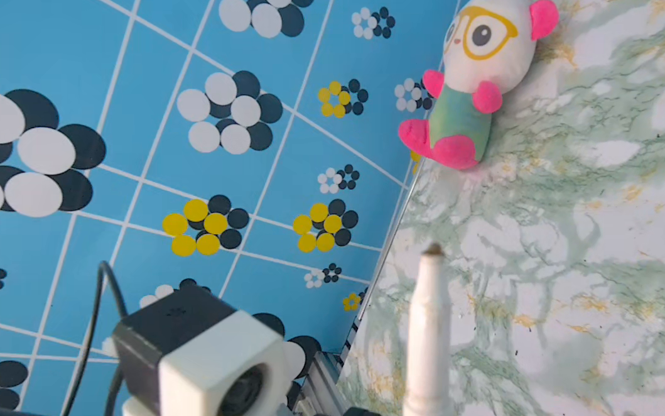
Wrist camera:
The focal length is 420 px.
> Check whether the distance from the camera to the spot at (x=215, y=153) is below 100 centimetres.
yes
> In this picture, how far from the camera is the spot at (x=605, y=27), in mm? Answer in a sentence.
The z-distance from the camera to the spot at (x=605, y=27) is 375 millimetres.
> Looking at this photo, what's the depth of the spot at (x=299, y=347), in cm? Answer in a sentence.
In camera coordinates, the spot at (x=299, y=347) has a depth of 69.9 centimetres.
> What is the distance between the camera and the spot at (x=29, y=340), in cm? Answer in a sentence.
The spot at (x=29, y=340) sits 57.1 centimetres from the camera.
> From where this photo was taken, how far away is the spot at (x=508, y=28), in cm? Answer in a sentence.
The camera is separated from the spot at (x=508, y=28) by 41.4 centimetres.
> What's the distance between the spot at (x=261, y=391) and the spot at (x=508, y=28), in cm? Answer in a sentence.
The segment joining the spot at (x=261, y=391) and the spot at (x=508, y=28) has a length of 41.0 centimetres.
